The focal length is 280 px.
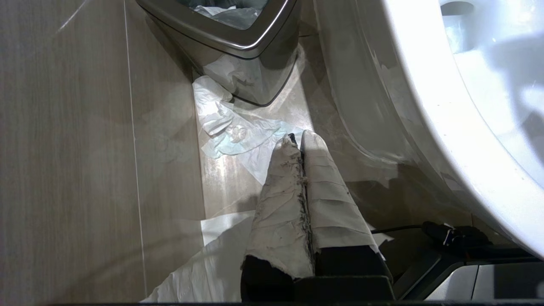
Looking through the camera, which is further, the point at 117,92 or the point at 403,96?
the point at 117,92

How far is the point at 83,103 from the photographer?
0.967ft

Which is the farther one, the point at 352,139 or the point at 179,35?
the point at 352,139

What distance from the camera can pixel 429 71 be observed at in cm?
24.0

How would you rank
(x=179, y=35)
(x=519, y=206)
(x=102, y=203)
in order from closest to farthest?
(x=519, y=206) → (x=102, y=203) → (x=179, y=35)

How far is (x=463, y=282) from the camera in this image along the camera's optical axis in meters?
0.37

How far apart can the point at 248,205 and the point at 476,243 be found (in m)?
0.43

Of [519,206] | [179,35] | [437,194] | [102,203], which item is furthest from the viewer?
[437,194]

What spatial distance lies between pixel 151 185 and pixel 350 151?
0.44 meters

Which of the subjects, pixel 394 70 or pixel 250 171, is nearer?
pixel 394 70

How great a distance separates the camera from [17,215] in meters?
0.21

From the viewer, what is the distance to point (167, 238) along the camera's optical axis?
1.485 feet

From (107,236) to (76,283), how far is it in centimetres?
5.9

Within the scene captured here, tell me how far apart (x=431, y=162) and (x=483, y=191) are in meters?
0.05

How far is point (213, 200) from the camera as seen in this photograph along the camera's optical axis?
64.7 centimetres

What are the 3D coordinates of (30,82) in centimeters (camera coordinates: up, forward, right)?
(6.4, 23.3, -20.8)

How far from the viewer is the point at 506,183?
231 millimetres

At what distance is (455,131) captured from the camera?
0.772 feet

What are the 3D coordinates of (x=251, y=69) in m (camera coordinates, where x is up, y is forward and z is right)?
(0.143, 0.448, -0.036)

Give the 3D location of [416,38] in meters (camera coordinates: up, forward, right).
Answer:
(0.106, 0.244, 0.127)

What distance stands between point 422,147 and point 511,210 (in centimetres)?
8.4

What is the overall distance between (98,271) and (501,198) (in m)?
0.39

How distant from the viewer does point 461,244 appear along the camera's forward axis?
17.39 inches
